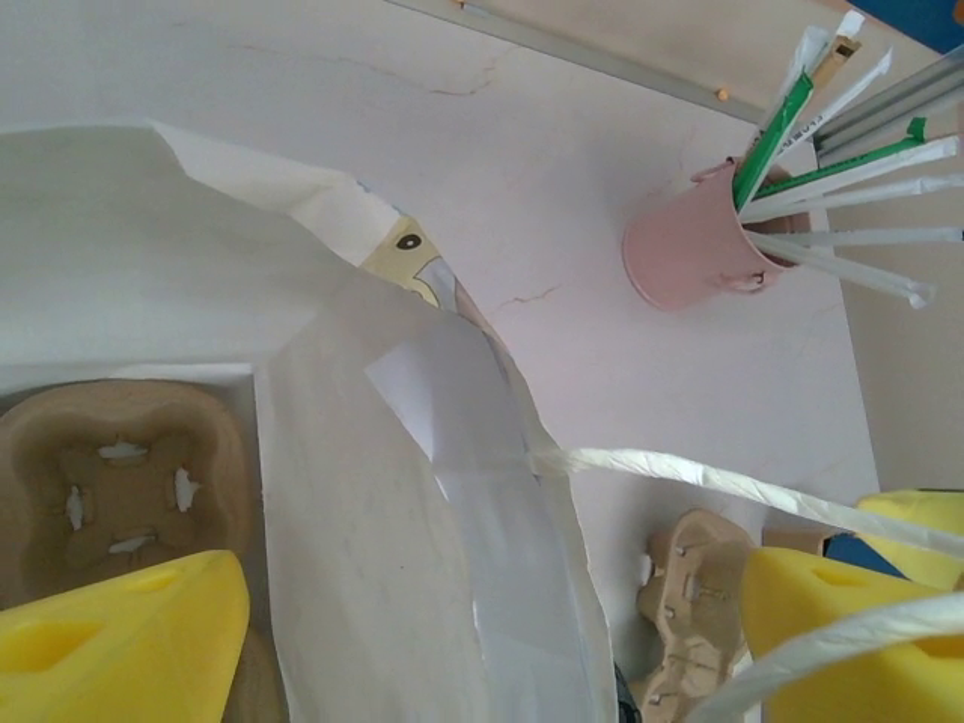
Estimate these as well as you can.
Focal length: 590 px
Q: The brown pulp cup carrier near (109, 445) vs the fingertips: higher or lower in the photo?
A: higher
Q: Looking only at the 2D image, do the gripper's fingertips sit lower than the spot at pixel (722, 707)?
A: no
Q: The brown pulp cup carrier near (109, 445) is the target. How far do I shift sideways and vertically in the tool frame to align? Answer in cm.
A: 18.8 cm to the left, then 9.1 cm down
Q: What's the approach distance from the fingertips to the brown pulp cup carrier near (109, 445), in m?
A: about 0.173 m
